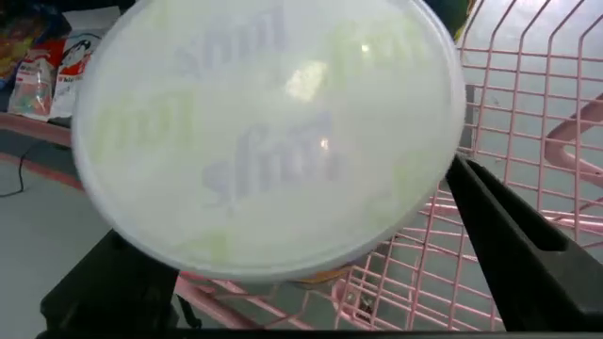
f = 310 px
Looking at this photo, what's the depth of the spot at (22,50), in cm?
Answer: I'd estimate 66.5 cm.
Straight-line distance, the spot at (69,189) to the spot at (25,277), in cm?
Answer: I get 32.9 cm.
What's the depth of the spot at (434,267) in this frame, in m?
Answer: It's 0.783 m away.
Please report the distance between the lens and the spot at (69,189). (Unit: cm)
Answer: 118.8 cm or so.
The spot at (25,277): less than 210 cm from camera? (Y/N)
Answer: Y
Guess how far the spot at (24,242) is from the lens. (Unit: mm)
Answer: About 1155 mm from the camera.
